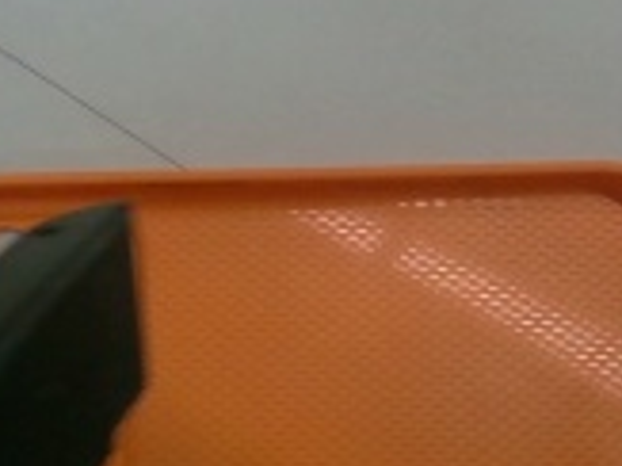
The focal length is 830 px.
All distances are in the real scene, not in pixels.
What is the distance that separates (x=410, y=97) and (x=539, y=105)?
0.092 ft

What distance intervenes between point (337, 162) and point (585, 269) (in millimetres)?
56

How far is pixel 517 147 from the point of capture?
17.3cm

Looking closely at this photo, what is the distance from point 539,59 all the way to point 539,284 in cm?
5.1

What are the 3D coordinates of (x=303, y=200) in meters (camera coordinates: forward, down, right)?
(0.173, -0.007, -0.001)

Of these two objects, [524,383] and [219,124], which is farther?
[219,124]

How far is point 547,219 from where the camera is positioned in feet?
0.545

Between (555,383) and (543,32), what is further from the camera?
(543,32)

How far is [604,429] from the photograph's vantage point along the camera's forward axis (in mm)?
153

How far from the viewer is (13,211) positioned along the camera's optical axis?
18.0 cm

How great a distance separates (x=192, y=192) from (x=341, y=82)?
0.040 metres

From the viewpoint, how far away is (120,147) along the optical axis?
0.185 metres

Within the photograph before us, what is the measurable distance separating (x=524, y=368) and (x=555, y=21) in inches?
3.07

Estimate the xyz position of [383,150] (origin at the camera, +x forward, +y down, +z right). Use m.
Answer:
(0.177, -0.018, 0.016)

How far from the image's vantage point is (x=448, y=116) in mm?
177

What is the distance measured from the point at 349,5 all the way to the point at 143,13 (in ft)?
0.156

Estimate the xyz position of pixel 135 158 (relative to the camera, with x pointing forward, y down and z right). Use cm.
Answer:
(18.4, -1.6, -3.7)

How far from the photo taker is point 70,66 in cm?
19.2

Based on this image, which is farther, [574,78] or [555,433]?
[574,78]

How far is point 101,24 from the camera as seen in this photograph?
0.195 m

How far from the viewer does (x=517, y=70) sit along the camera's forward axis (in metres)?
0.178
